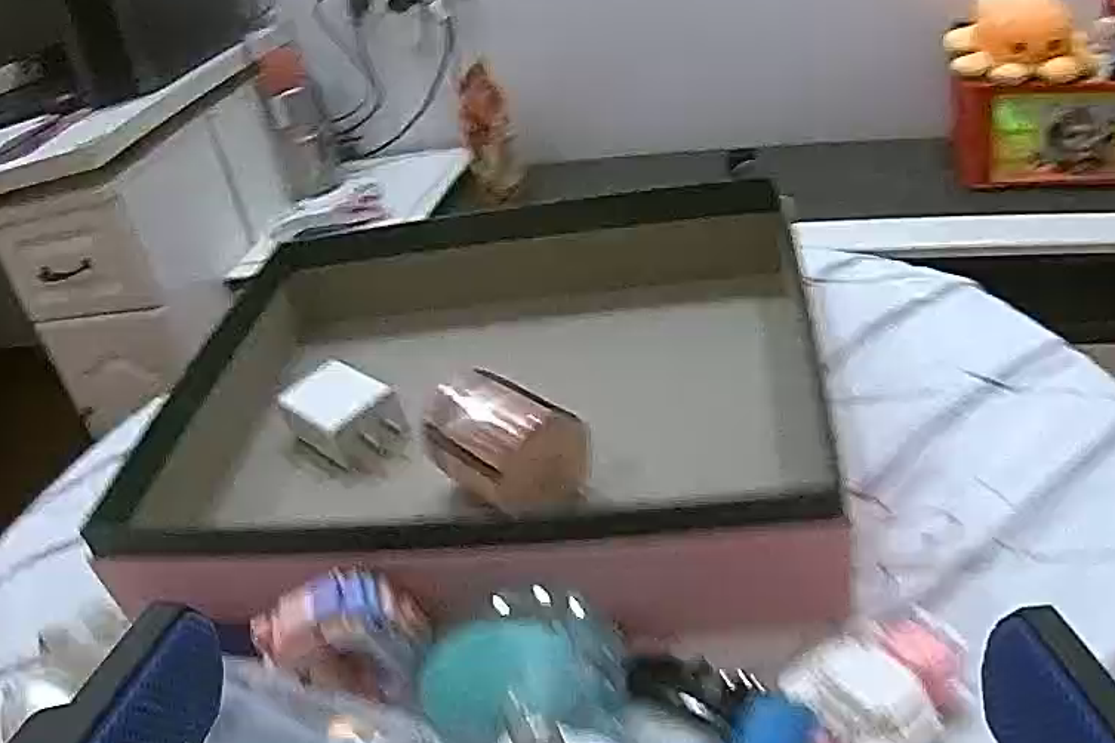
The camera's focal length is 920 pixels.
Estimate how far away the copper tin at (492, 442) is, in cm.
35.6
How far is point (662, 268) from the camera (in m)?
0.475
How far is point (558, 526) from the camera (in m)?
0.275
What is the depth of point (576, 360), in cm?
44.1
